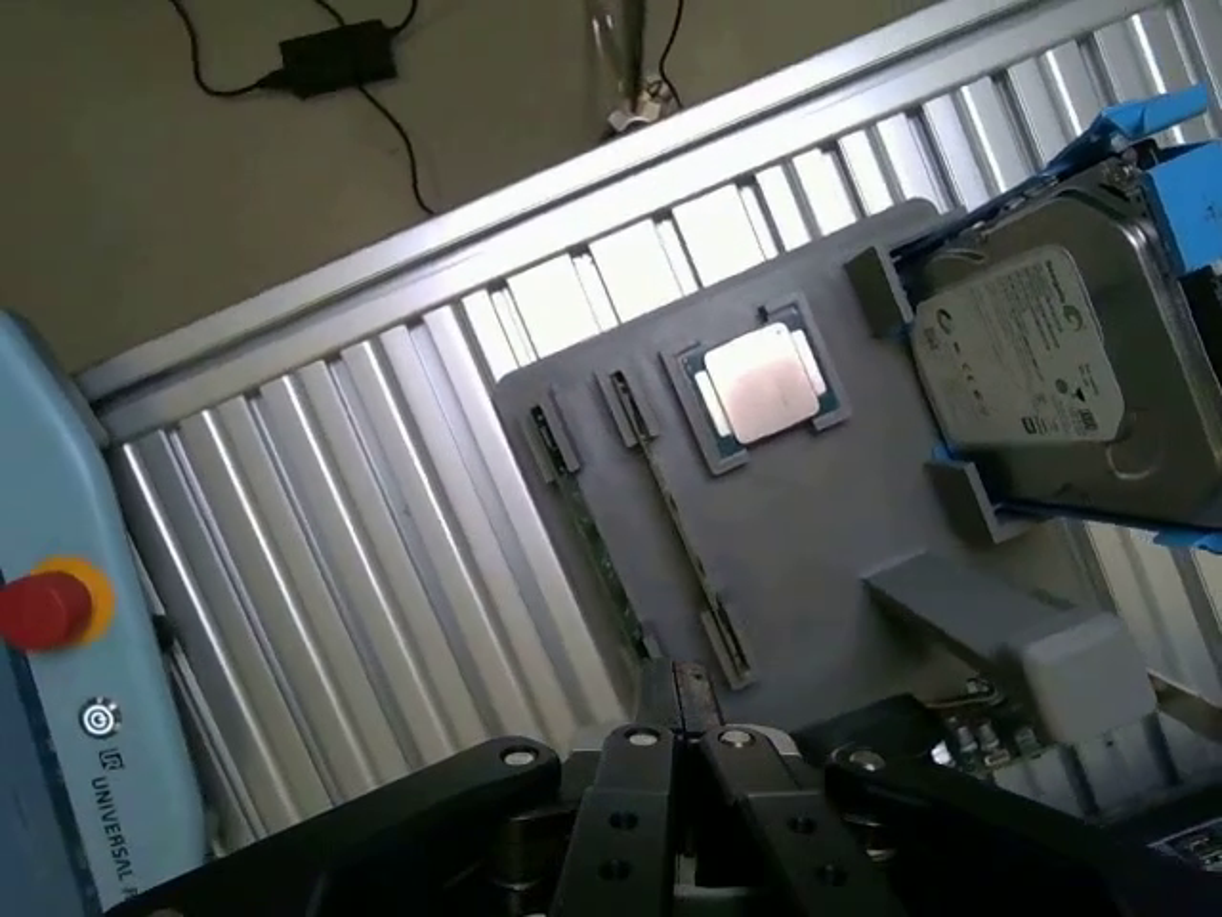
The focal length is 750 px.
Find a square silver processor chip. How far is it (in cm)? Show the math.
Location: (760, 383)
Edges: (707, 406), (816, 360)
Size in the image = sqrt((816 - 707)^2 + (406 - 360)^2) = 118 px
Physical size ≈ 4.9 cm
Depth = focal length * physical size / size in the image = 750 * 4.9 / 118 = 31.1 cm
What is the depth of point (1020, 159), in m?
0.329
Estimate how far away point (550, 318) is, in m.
0.334
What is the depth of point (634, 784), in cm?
9.5
